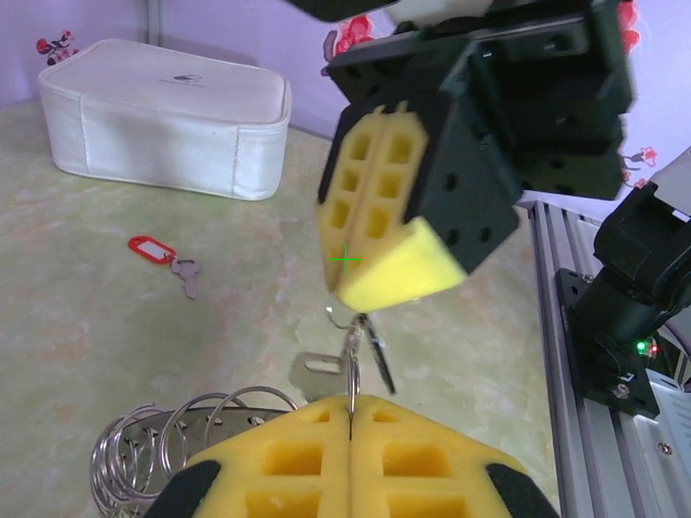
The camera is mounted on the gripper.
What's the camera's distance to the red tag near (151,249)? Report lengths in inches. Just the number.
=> 15.3
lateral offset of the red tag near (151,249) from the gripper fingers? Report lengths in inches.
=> left by 7.3
